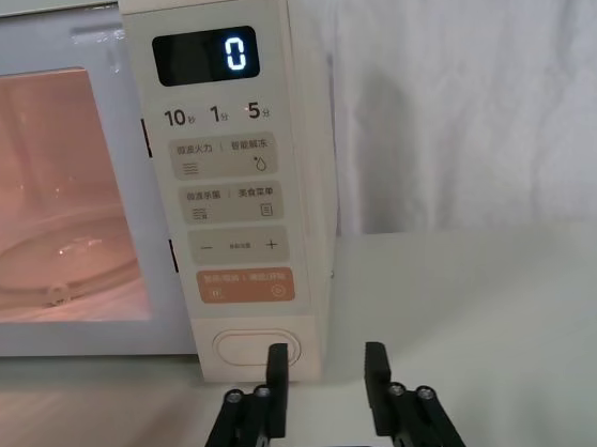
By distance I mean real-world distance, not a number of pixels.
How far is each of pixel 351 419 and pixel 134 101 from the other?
8.89 inches

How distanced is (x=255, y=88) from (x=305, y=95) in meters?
0.041

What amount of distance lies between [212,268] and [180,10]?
13.9 centimetres

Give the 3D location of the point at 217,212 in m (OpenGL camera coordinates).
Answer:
(-0.045, 0.006, -0.237)

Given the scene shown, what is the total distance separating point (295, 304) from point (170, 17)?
0.169 m

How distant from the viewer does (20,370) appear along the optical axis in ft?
1.105

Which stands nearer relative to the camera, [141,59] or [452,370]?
[141,59]

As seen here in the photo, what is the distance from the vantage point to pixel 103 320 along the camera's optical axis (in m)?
0.311

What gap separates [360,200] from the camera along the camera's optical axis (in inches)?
23.14

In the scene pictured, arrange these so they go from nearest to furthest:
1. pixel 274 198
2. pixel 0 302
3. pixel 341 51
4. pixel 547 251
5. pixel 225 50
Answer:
pixel 225 50
pixel 274 198
pixel 0 302
pixel 547 251
pixel 341 51

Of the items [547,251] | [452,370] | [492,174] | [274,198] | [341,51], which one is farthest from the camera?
[492,174]

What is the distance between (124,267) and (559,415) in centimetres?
34.6

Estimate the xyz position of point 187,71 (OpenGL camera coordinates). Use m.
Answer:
(-0.055, 0.076, -0.210)

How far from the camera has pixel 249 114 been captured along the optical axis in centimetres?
21.5

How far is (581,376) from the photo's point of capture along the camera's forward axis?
27.6cm

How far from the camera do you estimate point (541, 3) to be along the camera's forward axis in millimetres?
481

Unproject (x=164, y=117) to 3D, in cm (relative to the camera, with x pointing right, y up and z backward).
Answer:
(-7.0, 5.6, -22.0)

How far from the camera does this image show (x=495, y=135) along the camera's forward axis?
53.7 cm

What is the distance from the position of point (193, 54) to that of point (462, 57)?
412 millimetres

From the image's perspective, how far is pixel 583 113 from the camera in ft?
1.698

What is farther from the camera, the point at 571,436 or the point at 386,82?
the point at 386,82

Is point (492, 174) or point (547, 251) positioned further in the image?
point (492, 174)

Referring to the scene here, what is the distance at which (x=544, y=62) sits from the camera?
501mm
